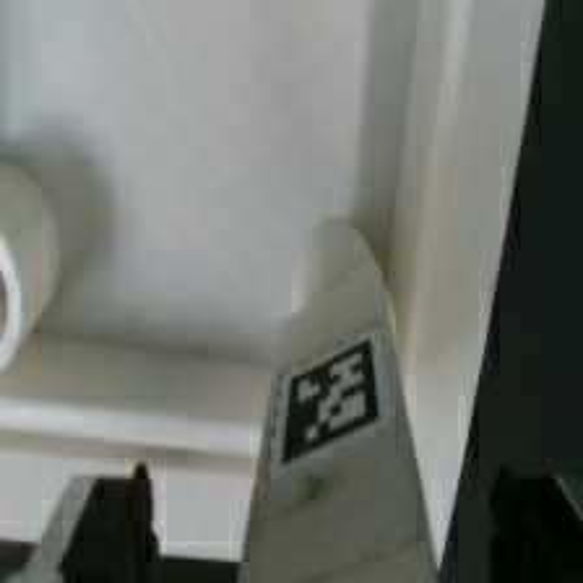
camera range to pixel column 347, row 357:
98 mm
pixel column 227, row 87 z distance from camera:
138 mm
pixel column 316, row 274 camera range:
140 mm
additional distance pixel column 537, row 269 beyond pixel column 212, row 490:
24 mm
depth of pixel column 542, row 123:
151 mm
distance between pixel column 94, row 63 and pixel column 227, row 87:
42 mm
distance camera to pixel column 94, row 63:
133 mm
